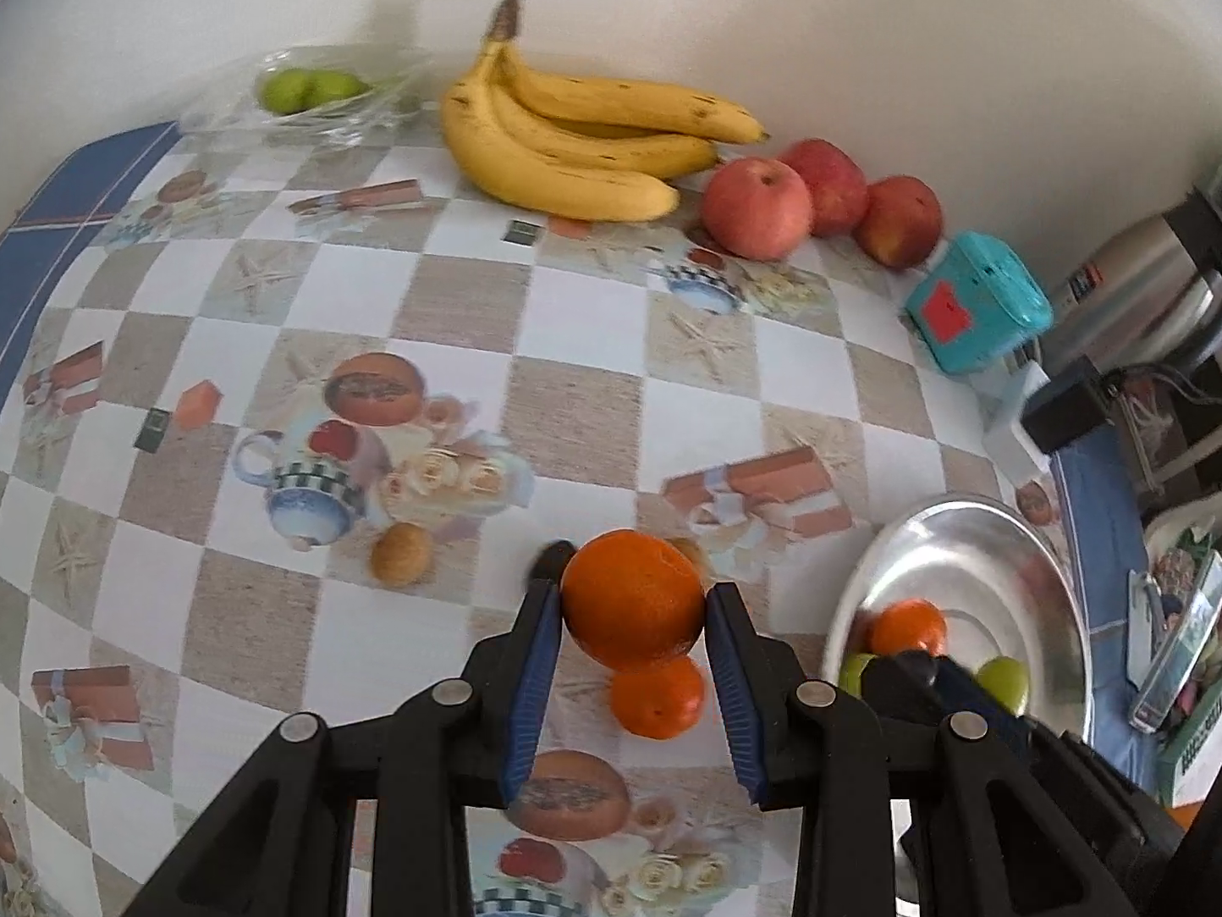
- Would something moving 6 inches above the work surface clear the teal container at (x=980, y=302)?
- Yes.
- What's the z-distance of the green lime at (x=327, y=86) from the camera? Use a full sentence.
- The green lime at (x=327, y=86) has a depth from the camera of 11.0 inches.
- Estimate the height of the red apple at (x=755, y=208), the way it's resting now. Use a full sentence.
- In this pose, the height of the red apple at (x=755, y=208) is 2.1 inches.
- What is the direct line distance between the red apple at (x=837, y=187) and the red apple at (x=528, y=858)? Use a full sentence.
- The segment joining the red apple at (x=837, y=187) and the red apple at (x=528, y=858) has a length of 16.9 inches.
